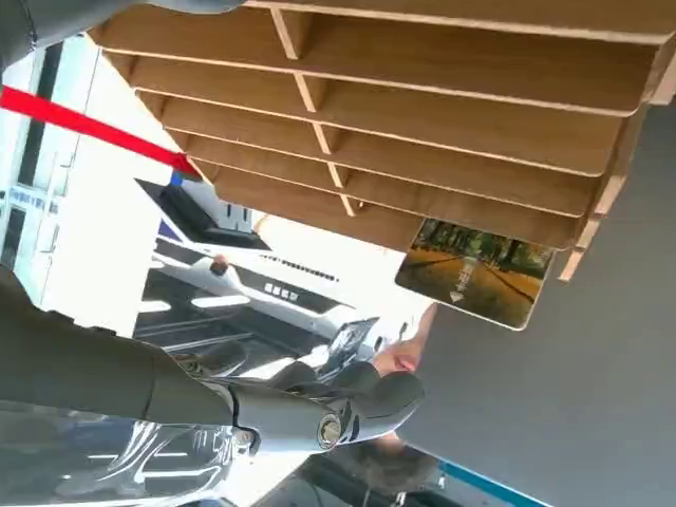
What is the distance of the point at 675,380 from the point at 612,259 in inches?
2.72

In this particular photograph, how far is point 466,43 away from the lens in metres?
0.139

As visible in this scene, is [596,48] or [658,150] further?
[658,150]

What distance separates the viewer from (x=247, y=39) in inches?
6.53

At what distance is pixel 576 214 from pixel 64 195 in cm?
349.0

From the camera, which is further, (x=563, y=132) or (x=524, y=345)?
(x=524, y=345)

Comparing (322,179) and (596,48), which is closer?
(596,48)

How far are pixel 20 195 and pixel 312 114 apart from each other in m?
3.934

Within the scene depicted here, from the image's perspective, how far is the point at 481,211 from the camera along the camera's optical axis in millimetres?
198

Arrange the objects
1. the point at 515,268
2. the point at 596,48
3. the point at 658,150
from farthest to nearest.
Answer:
the point at 658,150 → the point at 515,268 → the point at 596,48

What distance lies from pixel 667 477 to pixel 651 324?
0.075 m

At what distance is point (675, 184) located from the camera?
0.283 metres

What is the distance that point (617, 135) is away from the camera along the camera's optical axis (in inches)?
5.70

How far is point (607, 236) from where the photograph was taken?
10.96 inches

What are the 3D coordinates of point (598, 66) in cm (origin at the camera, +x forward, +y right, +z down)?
(12.7, 6.8, -5.0)

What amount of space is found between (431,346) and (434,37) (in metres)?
0.177

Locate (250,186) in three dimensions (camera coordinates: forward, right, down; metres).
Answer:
(0.266, -0.052, -0.039)

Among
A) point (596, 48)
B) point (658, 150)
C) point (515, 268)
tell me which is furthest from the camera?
point (658, 150)

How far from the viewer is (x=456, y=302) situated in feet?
0.640

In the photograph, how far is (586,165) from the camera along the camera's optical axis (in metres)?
0.146

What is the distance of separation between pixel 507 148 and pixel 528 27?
49mm

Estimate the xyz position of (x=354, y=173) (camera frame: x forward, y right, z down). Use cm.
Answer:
(22.1, 0.7, -3.8)

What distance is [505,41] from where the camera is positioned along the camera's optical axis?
0.136m
